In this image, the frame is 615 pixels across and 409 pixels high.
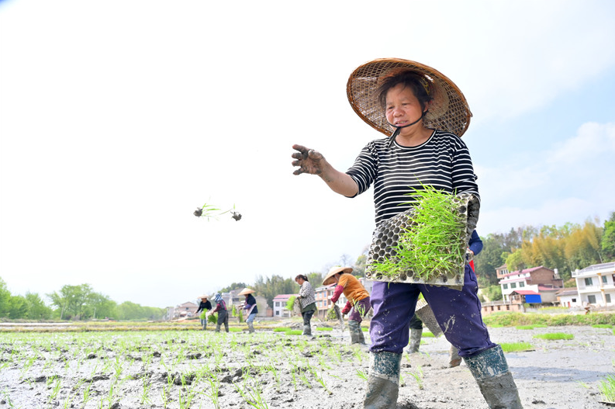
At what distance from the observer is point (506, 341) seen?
28.0 feet

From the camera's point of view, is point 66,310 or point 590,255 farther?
point 66,310

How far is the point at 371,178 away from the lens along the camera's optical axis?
2.21 meters

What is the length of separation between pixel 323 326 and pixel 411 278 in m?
20.8

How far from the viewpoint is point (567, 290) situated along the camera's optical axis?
43.3 metres

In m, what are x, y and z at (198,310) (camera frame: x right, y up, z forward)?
(-5.05, -4.91, 16.19)

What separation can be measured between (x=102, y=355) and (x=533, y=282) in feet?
191

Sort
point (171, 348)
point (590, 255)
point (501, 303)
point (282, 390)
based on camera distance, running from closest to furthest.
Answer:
point (282, 390)
point (171, 348)
point (501, 303)
point (590, 255)

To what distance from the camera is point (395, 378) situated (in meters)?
1.81

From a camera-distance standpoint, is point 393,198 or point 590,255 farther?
point 590,255

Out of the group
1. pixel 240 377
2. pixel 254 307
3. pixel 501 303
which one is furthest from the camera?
pixel 501 303

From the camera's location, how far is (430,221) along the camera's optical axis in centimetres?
173

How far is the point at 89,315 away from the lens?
74.7m

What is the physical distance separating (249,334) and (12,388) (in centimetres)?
798

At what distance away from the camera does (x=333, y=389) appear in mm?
2780

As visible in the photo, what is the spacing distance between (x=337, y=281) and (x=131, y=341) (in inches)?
185

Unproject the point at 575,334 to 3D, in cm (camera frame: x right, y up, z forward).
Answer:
(796, -386, 1029)

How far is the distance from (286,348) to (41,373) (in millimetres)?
3418

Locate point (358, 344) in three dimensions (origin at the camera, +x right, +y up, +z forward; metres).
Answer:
(0.93, -2.54, 6.32)

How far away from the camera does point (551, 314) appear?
2442 centimetres

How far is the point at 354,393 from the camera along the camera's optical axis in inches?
103

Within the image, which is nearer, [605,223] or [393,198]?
[393,198]

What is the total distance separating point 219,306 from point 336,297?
845cm
